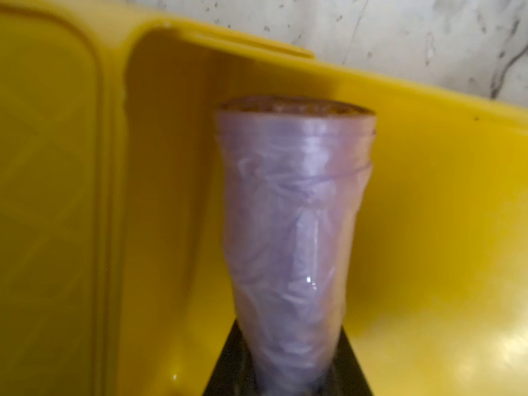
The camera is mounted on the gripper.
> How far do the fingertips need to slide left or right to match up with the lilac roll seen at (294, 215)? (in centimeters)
Right by 0.3 cm.
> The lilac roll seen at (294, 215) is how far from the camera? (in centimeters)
6.1 cm.
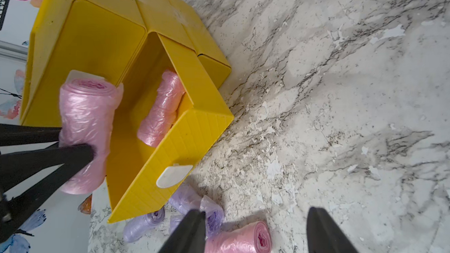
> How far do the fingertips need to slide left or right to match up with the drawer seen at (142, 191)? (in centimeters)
Left by 12.6 cm.
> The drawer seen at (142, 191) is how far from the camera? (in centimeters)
25.9 cm.
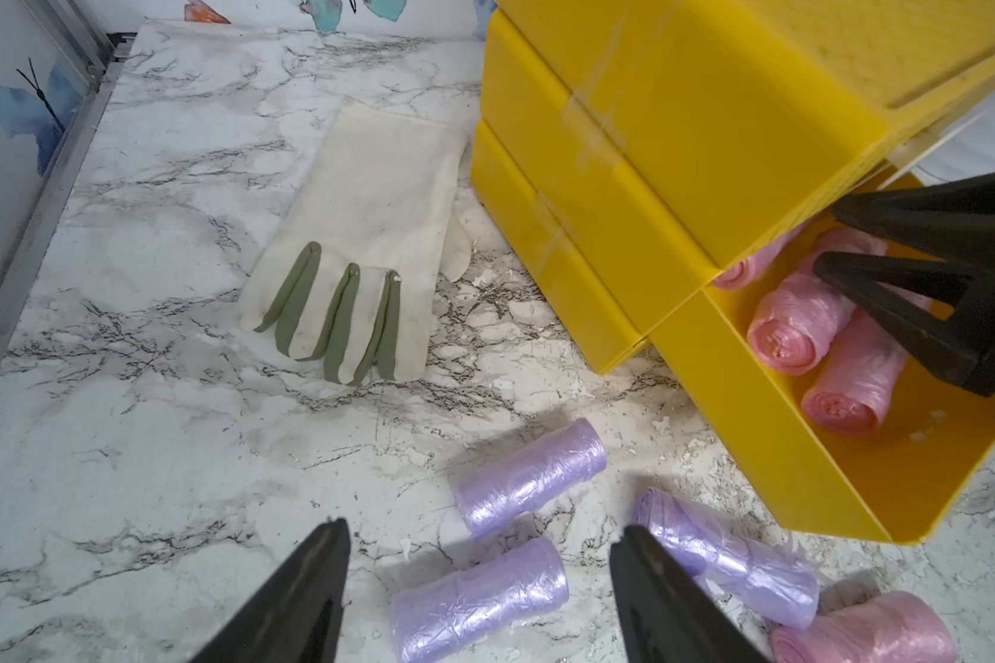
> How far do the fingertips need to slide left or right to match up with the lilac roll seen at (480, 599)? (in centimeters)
Right by 0.2 cm.
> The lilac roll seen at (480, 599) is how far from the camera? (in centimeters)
22.7 cm.
